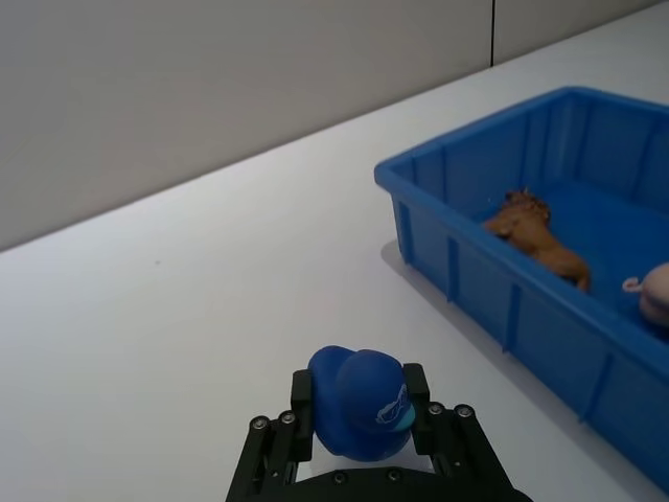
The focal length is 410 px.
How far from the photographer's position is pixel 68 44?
360mm

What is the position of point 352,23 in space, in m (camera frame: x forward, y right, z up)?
(0.467, 0.019, 0.252)

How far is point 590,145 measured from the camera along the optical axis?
11.65 inches

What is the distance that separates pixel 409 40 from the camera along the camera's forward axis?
508 mm

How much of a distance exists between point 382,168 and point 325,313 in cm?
9.7

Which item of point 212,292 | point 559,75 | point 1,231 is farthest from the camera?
point 559,75

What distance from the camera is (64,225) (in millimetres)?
424

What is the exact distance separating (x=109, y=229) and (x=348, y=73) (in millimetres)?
318

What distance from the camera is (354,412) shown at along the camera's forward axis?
14.7cm

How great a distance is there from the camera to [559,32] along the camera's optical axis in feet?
2.00

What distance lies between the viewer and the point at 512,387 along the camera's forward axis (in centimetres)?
20.1

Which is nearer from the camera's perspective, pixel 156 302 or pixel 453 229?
pixel 453 229

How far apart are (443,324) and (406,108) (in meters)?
0.34

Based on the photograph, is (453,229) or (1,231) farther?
(1,231)

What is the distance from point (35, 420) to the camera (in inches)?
9.24

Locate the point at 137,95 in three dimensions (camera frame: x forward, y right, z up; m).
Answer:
(0.403, -0.196, 0.147)

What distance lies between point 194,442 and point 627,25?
0.78 metres

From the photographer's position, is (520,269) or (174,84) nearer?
(520,269)

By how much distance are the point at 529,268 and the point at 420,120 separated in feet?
1.13

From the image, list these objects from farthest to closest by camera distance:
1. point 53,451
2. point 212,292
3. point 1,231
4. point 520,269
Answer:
point 1,231, point 212,292, point 53,451, point 520,269

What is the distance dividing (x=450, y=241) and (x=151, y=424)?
187 millimetres

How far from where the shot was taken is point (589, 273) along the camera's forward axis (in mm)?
227

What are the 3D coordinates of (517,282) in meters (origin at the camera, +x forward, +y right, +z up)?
(0.164, 0.072, -0.015)
